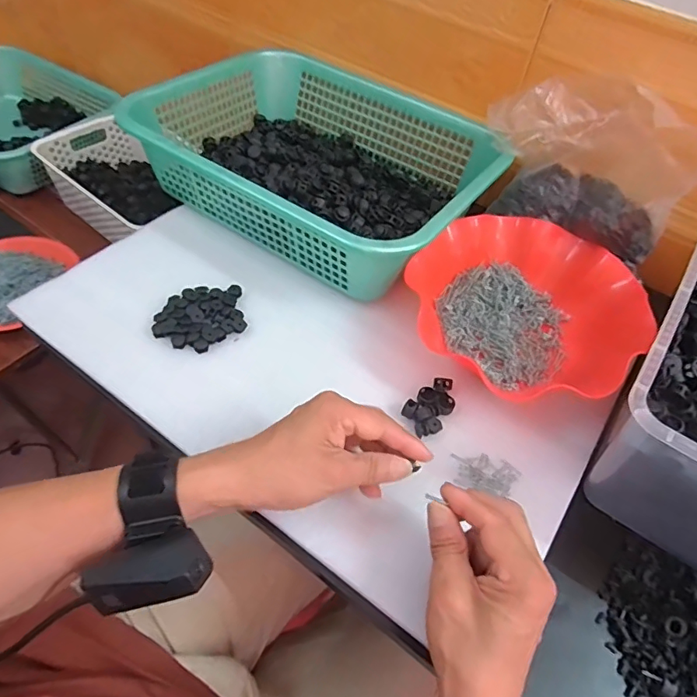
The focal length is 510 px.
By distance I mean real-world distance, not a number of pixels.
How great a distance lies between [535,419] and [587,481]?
6.5 centimetres

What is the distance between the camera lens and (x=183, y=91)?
0.621m

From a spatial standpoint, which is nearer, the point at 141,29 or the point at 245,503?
the point at 245,503

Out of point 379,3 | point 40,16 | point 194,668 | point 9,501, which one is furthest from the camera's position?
point 40,16

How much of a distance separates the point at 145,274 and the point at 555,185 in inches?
17.07

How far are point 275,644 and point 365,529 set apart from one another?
10.01 inches

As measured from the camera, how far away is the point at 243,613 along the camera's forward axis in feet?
1.539

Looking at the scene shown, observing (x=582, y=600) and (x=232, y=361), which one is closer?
(x=582, y=600)

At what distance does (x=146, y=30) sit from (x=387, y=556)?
1.495 m

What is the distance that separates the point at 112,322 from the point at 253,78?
0.418 m

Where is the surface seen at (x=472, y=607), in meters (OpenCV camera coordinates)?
(0.072, 0.152, 0.298)

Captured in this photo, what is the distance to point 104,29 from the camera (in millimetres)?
1323

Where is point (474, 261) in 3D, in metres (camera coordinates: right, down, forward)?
(0.136, -0.094, 0.550)

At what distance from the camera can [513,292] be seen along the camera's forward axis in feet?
1.776

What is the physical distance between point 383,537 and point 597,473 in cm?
18.0

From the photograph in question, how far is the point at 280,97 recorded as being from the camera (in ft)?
2.373

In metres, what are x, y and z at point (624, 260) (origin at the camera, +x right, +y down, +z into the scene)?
(0.281, -0.090, 0.519)

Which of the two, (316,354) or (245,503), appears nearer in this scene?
(245,503)

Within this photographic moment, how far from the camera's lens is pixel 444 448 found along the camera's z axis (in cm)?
43.6

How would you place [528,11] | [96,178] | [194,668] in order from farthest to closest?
[96,178], [528,11], [194,668]

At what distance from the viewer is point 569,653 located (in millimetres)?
359

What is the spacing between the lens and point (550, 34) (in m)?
0.526

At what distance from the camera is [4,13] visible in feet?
4.240
